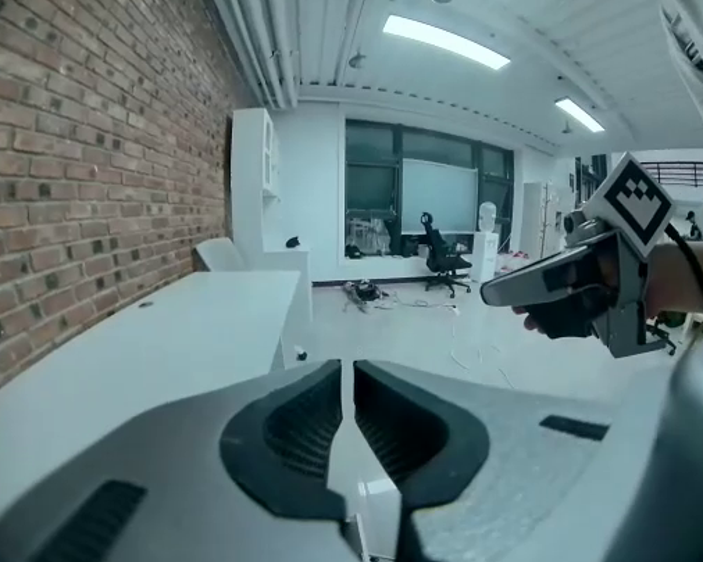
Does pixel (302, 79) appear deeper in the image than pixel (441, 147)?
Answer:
nope
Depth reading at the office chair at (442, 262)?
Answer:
280 centimetres
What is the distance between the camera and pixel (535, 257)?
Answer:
321 centimetres
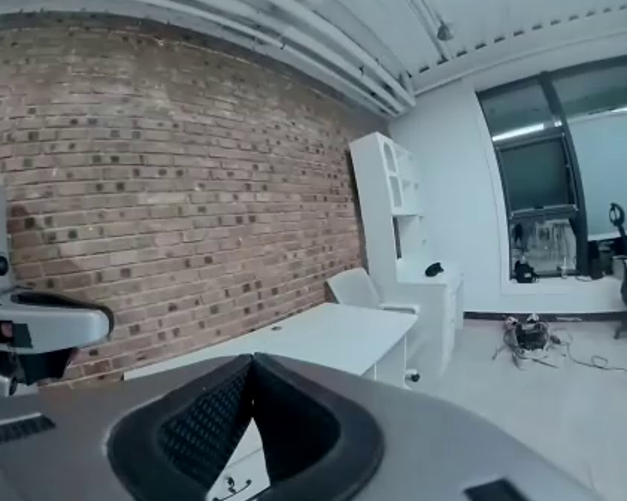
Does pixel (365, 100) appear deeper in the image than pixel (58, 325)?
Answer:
yep
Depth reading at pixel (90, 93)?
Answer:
53 centimetres
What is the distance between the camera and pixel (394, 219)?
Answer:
246 centimetres
